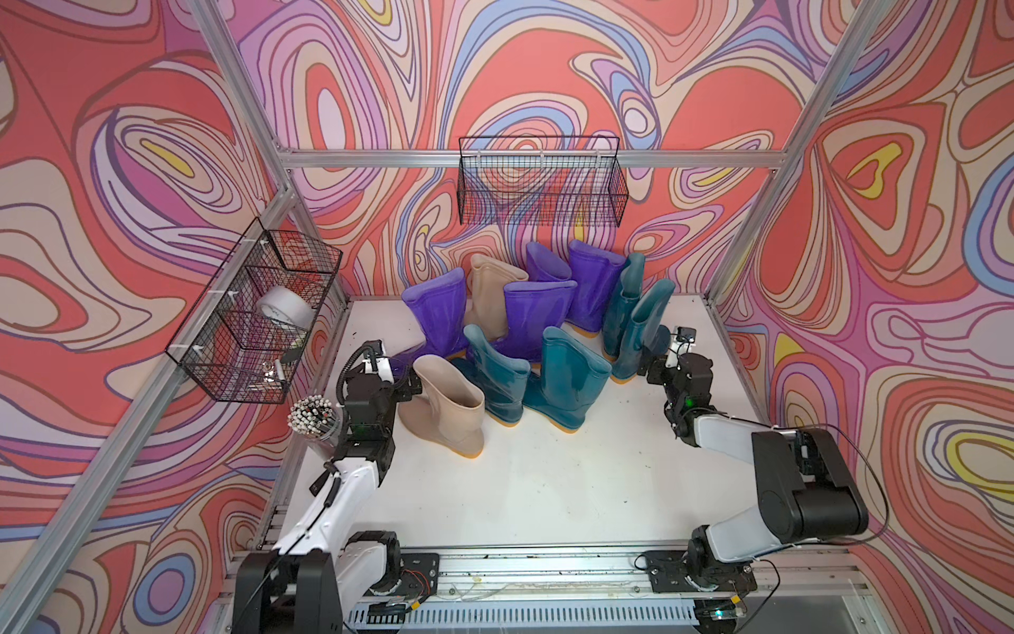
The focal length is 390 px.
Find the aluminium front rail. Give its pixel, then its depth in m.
(570, 576), 0.764 m
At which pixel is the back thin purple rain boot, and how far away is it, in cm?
(543, 263), 98.2 cm
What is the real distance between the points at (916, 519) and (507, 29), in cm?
112.6
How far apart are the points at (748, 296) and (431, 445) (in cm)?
94.9
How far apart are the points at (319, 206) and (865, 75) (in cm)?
121.3
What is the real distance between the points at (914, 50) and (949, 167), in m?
0.23
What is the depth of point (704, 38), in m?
0.76
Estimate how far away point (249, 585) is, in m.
0.40
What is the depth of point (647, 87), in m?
0.83
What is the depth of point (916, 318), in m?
0.64
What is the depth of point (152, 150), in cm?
60.4
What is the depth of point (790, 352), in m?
0.92
